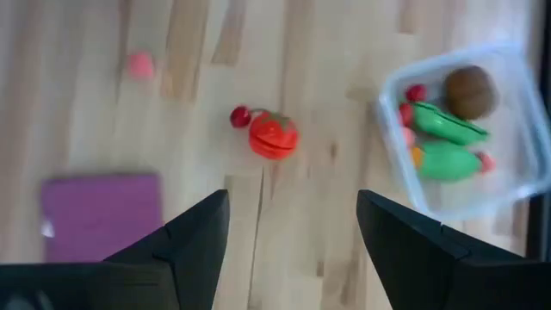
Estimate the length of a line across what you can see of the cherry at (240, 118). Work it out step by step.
Actual size ≈ 2.7 cm
Edge pixels: (240, 105), (240, 127)
Size in the image = 127 - 105 = 22 px
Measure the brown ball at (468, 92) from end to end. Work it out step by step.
Actual size ≈ 6.2 cm
Edge pixels: (463, 68), (475, 118)
Size in the image = √((475 - 463)² + (118 - 68)²) = 51 px
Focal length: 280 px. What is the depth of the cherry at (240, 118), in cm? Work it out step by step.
Distance = focal length · actual size / size in the image = 280 · 2.7 / 22 = 34.4 cm
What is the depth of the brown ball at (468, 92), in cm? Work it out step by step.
Distance = focal length · actual size / size in the image = 280 · 6.2 / 51 = 34.0 cm
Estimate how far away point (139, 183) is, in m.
0.32
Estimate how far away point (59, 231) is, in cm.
31.4
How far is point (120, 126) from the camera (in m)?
0.33
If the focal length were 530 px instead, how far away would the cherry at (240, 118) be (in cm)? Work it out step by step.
Distance = focal length · actual size / size in the image = 530 · 2.7 / 22 = 65.0 cm
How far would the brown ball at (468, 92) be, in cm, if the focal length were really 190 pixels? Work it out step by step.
Distance = focal length · actual size / size in the image = 190 · 6.2 / 51 = 23.1 cm
